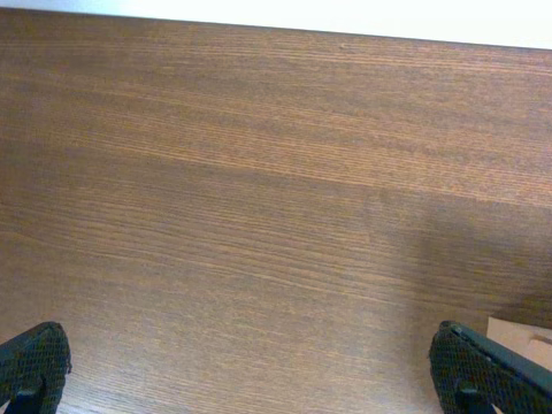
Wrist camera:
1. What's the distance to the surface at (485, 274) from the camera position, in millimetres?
Estimated at 342mm.
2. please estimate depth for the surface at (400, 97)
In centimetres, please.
I'd say 36.5cm.
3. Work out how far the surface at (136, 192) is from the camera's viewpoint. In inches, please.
It's about 14.6in away.
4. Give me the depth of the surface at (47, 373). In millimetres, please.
The surface at (47, 373) sits about 83mm away.
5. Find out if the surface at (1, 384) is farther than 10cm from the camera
no
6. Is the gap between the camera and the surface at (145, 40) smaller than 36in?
yes
